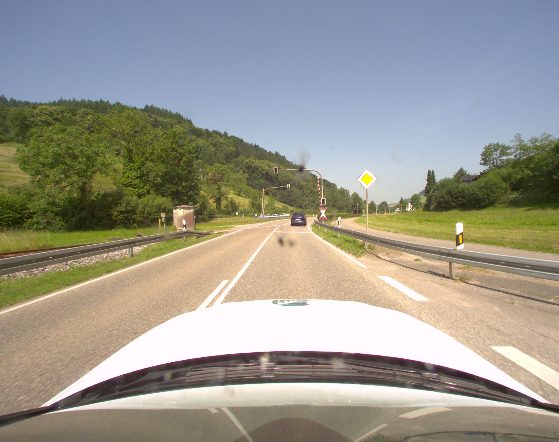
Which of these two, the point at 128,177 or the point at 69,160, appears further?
the point at 128,177

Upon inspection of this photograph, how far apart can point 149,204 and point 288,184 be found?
21.1 meters

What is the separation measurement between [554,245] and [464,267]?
5034 mm

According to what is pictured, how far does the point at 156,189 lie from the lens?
4662cm

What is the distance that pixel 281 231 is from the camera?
19.6 meters

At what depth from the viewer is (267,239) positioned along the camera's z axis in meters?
13.6

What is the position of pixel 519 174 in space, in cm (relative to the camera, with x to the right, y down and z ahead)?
(6283, -1199, 5657)

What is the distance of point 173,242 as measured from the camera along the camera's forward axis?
40.4ft

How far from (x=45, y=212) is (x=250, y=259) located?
3320cm

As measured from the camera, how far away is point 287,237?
577 inches

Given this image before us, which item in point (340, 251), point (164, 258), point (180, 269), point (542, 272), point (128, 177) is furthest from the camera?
point (128, 177)

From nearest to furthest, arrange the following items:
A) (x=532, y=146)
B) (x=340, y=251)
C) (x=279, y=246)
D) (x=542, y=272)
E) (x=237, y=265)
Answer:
(x=542, y=272), (x=237, y=265), (x=340, y=251), (x=279, y=246), (x=532, y=146)

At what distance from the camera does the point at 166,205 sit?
32.5 meters

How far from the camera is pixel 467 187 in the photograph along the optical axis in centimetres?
6986

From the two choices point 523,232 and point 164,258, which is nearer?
point 164,258

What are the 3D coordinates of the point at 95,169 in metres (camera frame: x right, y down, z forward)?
(-20.99, -5.82, 26.54)

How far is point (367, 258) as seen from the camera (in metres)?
7.55

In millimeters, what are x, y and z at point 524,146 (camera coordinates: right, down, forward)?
(62649, -18801, 54898)

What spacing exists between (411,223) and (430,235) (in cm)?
691

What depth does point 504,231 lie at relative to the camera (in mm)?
10267

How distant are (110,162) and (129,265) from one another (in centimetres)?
2891

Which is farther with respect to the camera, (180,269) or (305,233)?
(305,233)

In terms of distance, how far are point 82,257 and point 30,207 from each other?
30979 millimetres
